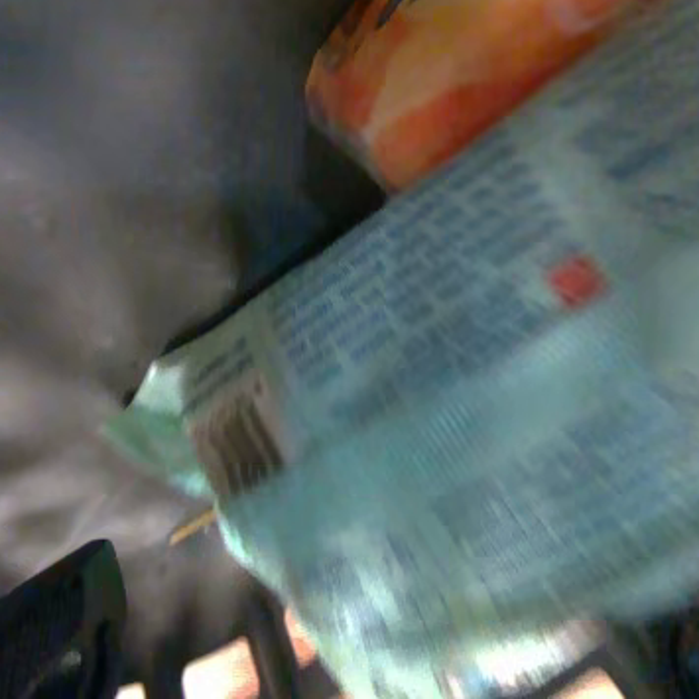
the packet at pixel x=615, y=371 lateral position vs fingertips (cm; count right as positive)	2.6
